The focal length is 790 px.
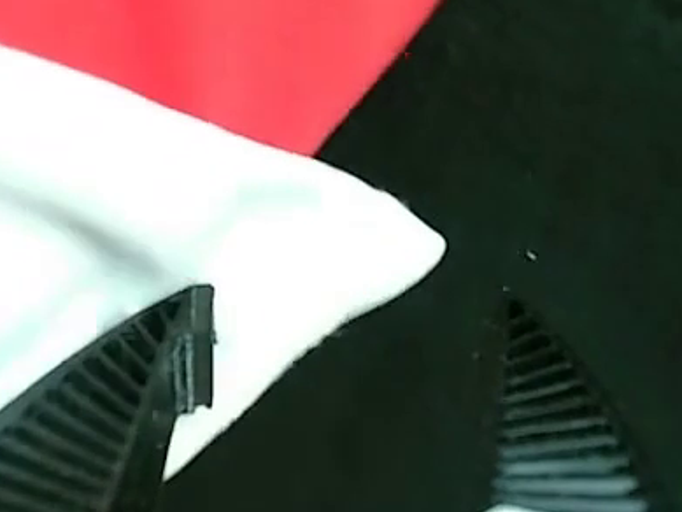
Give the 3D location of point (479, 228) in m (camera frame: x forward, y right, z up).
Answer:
(0.163, 0.028, 0.006)

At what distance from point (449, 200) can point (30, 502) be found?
0.334 ft

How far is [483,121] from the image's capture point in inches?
6.33

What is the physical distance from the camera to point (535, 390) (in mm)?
103

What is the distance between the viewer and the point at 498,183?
0.532 ft

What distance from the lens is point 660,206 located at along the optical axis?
16.5cm

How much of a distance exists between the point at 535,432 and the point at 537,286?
0.072 m

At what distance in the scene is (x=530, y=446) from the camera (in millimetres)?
94

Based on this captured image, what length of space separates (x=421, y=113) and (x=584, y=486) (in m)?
0.089

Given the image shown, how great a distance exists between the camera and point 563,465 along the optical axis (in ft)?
0.301

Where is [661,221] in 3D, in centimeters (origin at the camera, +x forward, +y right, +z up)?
(16.5, 6.5, 0.7)

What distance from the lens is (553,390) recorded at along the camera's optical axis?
0.336 ft

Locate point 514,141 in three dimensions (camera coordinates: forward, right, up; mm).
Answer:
(162, 35, 23)

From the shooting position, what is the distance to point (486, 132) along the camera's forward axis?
0.529 ft

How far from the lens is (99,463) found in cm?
9.2
